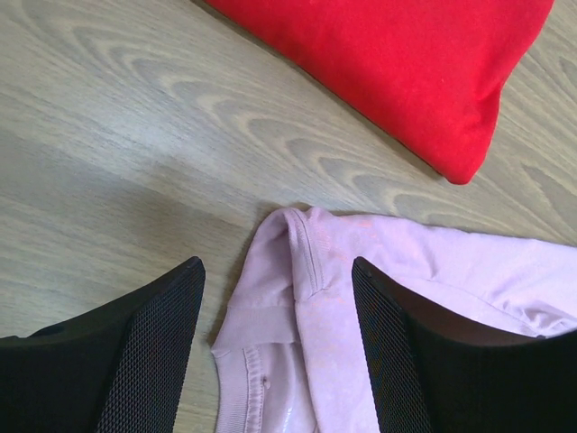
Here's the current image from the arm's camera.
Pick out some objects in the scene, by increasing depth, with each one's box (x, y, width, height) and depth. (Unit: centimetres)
- red cushion: [208, 0, 345, 184]; 20.8 cm
- pink cloth: [212, 208, 365, 225]; 22.2 cm

